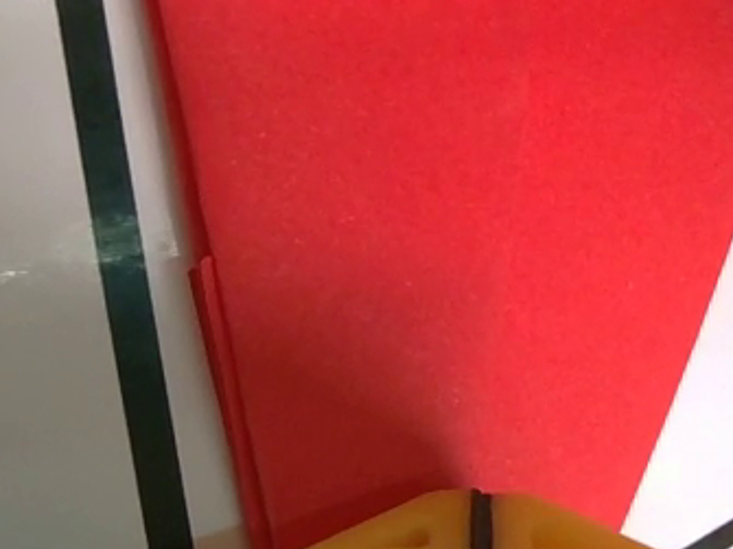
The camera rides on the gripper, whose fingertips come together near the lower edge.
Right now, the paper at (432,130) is 2 in from the gripper tips.
